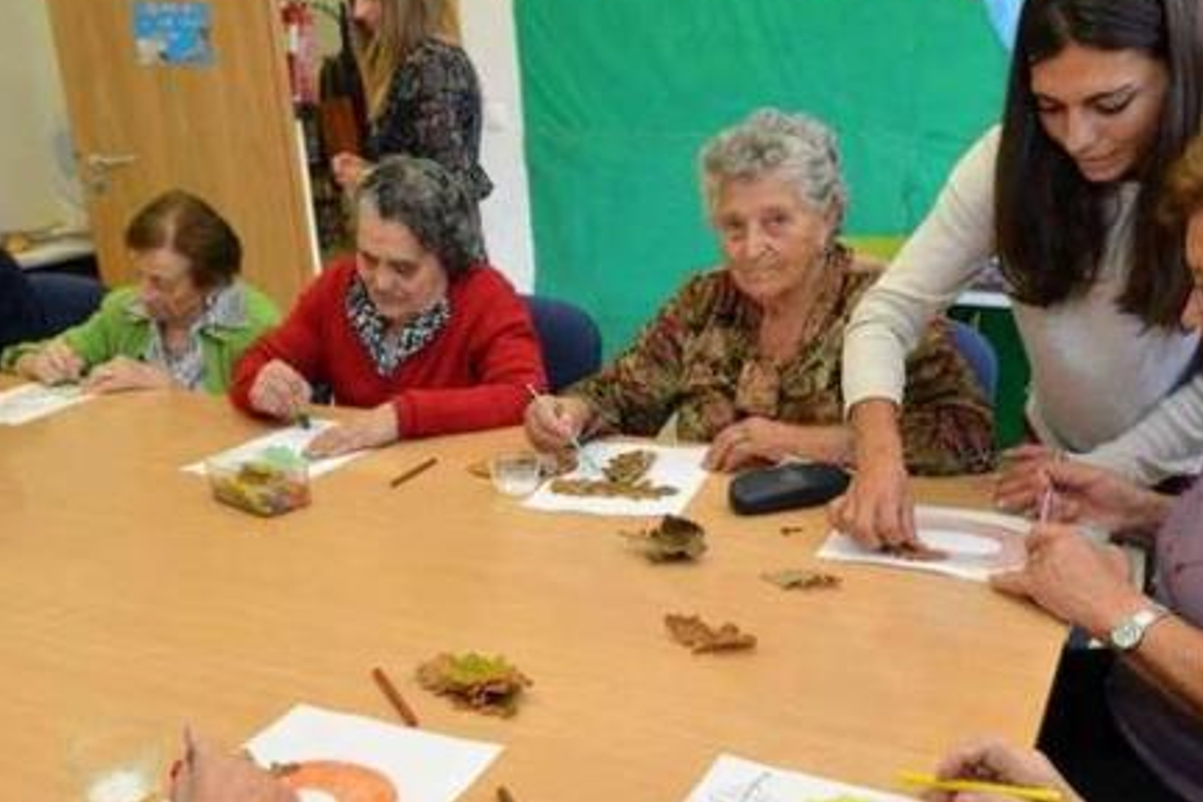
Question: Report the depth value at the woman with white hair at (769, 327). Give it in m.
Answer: The camera is 1.90 meters from the woman with white hair at (769, 327).

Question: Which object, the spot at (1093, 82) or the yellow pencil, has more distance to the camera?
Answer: The spot at (1093, 82) is further.

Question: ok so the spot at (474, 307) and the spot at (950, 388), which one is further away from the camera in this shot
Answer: I'd go with the spot at (474, 307).

